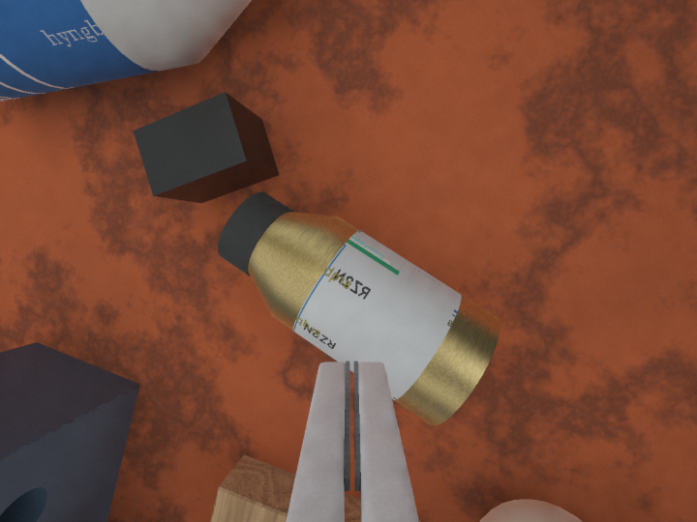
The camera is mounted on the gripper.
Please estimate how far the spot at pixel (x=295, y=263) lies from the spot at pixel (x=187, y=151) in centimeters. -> 6.1 centimetres.
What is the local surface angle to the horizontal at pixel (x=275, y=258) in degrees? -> 26 degrees.
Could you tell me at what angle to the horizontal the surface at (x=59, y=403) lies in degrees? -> 90 degrees.
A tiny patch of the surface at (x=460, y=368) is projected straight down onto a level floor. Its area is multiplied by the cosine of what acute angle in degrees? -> 13 degrees.
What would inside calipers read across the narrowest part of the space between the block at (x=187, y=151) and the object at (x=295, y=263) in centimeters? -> 1.0 centimetres.
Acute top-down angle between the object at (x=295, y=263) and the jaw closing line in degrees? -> 32 degrees.
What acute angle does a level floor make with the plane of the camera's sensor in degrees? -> 11 degrees.
